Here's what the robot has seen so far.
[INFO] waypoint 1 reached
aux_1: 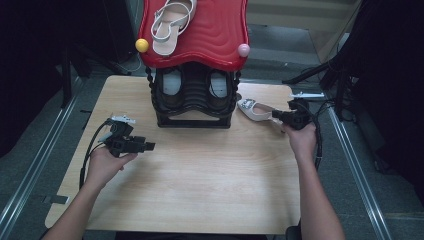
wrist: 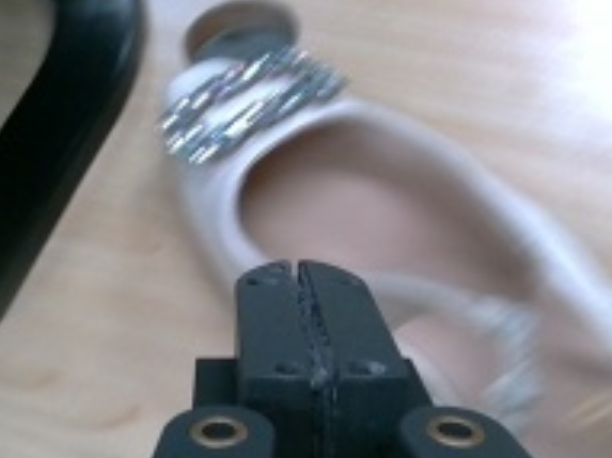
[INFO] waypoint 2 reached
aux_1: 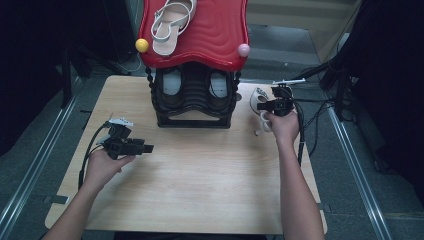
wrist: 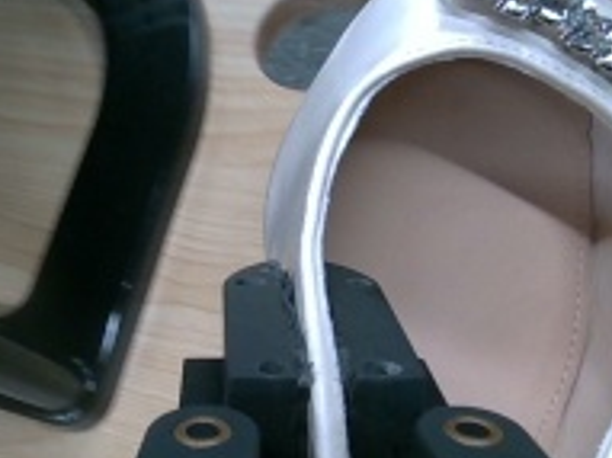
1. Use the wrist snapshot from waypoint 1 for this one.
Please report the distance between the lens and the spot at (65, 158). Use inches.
10.3
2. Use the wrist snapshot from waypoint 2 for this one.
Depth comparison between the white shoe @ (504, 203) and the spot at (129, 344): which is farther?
spot at (129, 344)
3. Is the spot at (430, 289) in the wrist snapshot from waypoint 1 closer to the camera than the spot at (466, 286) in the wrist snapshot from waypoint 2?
no
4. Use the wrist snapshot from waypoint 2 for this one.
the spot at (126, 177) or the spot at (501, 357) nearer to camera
spot at (501, 357)
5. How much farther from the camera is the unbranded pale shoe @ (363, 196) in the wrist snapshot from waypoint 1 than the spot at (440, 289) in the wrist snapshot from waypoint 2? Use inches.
3.2
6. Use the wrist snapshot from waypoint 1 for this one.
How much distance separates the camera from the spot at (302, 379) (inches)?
3.2
